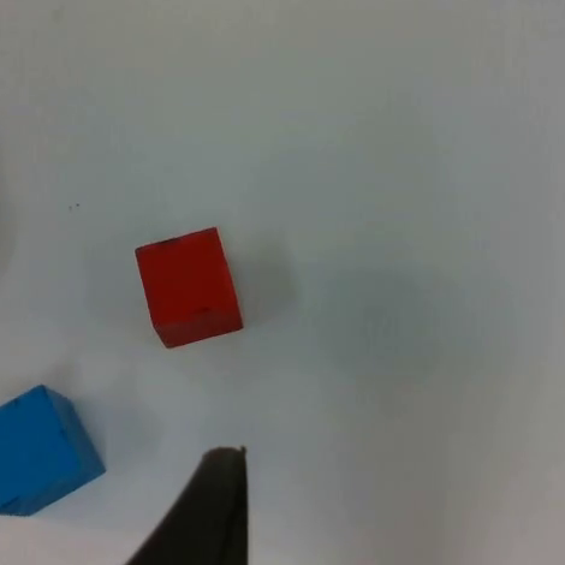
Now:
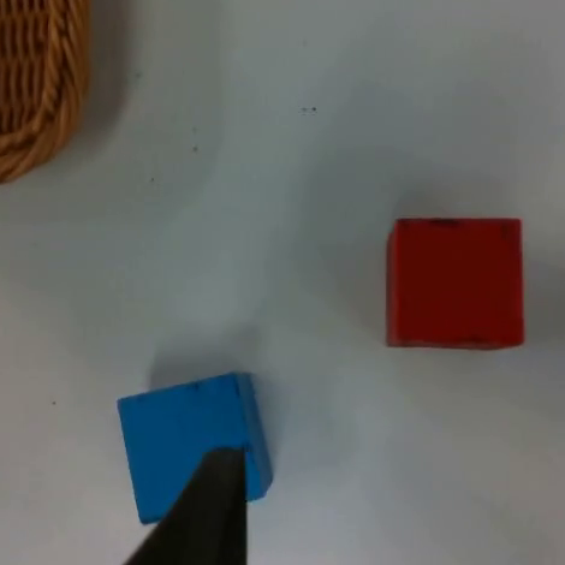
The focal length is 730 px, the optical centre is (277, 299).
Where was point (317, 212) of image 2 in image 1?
[96, 272]
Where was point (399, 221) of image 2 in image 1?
[137, 250]
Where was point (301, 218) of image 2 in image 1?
[85, 279]
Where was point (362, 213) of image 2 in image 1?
[128, 264]
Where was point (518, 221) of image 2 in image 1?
[215, 228]
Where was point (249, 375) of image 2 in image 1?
[71, 401]
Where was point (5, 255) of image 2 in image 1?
out of view
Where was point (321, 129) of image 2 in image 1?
[85, 216]
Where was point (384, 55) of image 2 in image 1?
[118, 158]
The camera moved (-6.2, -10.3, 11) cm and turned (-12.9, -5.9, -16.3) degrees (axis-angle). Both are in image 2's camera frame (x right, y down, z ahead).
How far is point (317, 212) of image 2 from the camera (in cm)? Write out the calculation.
Same point in image 1: (96, 272)
Lens distortion: small
Corrected for the turn = (96, 272) rotated by (12.9, 5.9, 16.3) degrees = (206, 66)
Parallax in y = 66 - 212 = -146 px
Pixels from centre = 66 - 299 = -233 px
Depth = (focal length * move down - pixels from centre * move ahead) / parallax = (730 * (-10.3) - (-233) * 11) / (-146) = (-7519 - (-2563)) / (-146) = -4956 / (-146) = 33.9 cm
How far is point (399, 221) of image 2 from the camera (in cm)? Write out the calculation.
Same point in image 1: (137, 250)
Lens distortion: small
Corrected for the turn = (137, 250) rotated by (12.9, 5.9, 16.3) degrees = (252, 55)
Parallax in y = 55 - 221 = -166 px
Pixels from centre = 55 - 299 = -244 px
Depth = (focal length * move down - pixels from centre * move ahead) / parallax = (730 * (-10.3) - (-244) * 11) / (-166) = (-7519 - (-2684)) / (-166) = -4835 / (-166) = 29.1 cm
